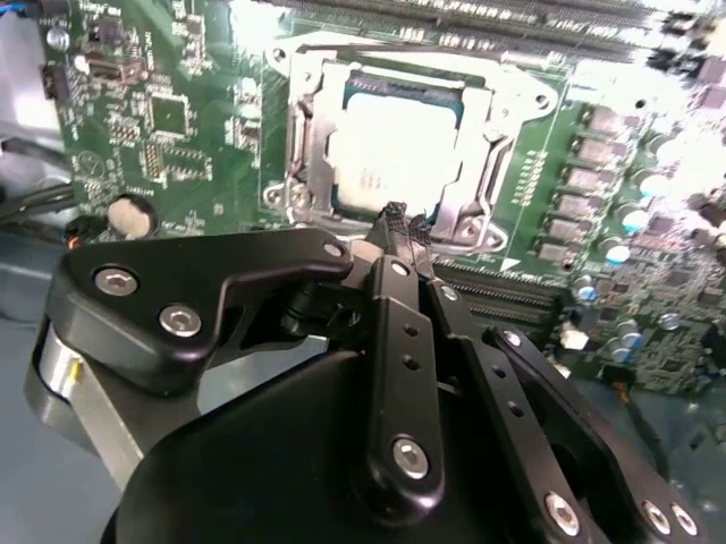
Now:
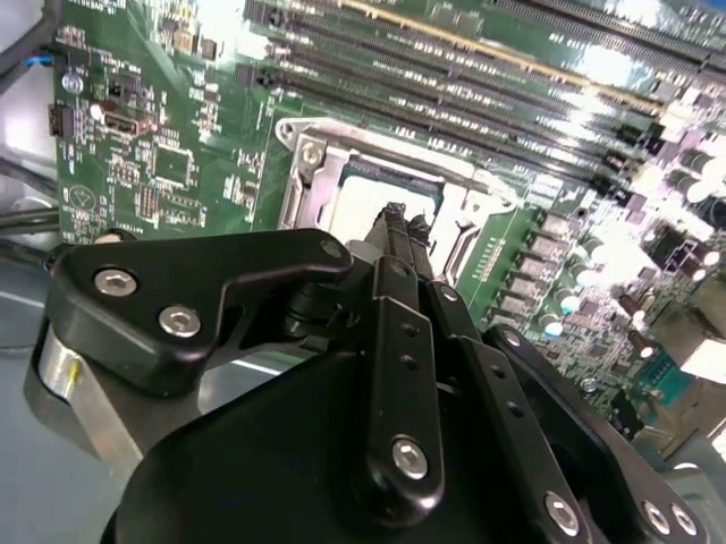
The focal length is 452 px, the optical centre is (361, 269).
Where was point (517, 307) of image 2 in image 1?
[570, 232]
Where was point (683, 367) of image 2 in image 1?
out of view
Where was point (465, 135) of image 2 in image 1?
[482, 24]
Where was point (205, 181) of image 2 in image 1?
[205, 128]
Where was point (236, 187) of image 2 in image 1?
[237, 130]
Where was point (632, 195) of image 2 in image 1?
[705, 61]
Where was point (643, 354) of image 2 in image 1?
out of view
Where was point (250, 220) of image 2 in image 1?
[257, 166]
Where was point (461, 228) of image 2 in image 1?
[490, 142]
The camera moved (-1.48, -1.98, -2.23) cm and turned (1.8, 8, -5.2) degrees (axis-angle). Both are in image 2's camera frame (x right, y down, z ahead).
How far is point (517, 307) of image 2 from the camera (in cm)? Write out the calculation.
In image 1: (570, 232)
Lens distortion: small
Corrected for the turn = (570, 232) rotated by (-1.8, -8, 5.2) degrees = (499, 263)
Parallax in y = 263 − 307 = -44 px
Pixels from centre = 263 − 269 = -6 px
Depth = (focal length × move down − pixels from centre × move ahead) ÷ parallax = (452 × (-1.98) − (-6) × (-2.23)) ÷ (-44) = (-894.96 − 13.38) ÷ (-44) = -908.34 ÷ (-44) = 20.6 cm
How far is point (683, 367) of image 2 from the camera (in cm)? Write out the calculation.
In image 1: out of view, so can't triangulate
Depth ≈ 18.5 cm
